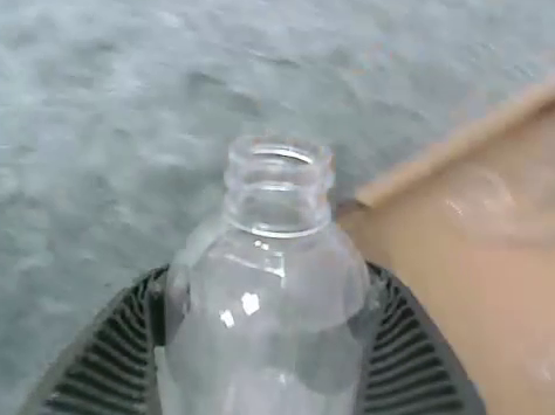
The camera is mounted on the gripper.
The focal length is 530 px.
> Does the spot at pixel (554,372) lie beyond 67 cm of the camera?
No
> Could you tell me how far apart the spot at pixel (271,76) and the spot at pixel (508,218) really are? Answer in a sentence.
It's about 14.8 cm.
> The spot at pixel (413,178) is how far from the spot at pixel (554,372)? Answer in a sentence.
It comes to 12.2 cm.
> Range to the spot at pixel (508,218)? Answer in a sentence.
The camera is 28.3 cm from the spot at pixel (508,218).
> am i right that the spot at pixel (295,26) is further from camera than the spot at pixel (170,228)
Yes
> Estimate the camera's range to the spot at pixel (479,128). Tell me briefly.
Depth: 27.9 cm.
